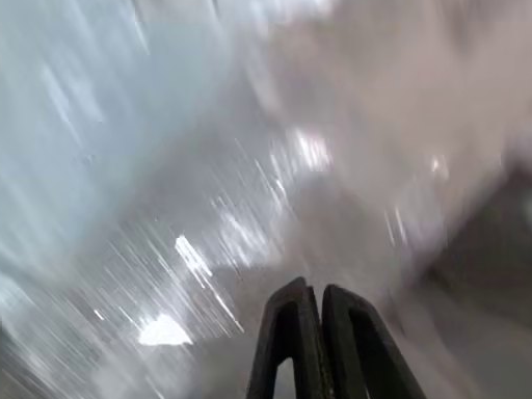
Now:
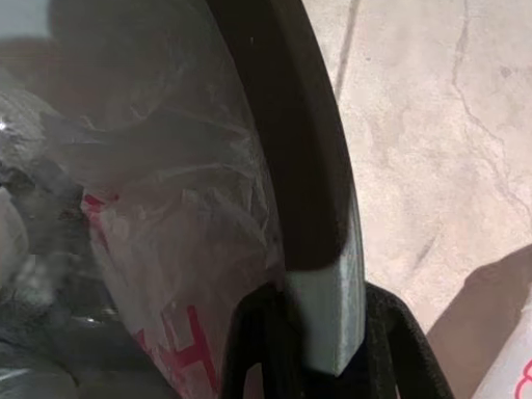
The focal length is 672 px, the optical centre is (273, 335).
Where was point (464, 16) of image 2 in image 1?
out of view
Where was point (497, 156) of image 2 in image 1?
out of view
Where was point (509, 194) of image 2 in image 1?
out of view
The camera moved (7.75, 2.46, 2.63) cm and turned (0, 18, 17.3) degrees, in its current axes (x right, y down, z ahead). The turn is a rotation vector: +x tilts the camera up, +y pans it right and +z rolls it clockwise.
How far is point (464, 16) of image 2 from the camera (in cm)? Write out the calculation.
Match in image 1: out of view, so can't triangulate
Depth by eye ≈ 37.7 cm
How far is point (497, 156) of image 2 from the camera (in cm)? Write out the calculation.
Match in image 1: out of view, so can't triangulate
Depth by eye ≈ 40.2 cm
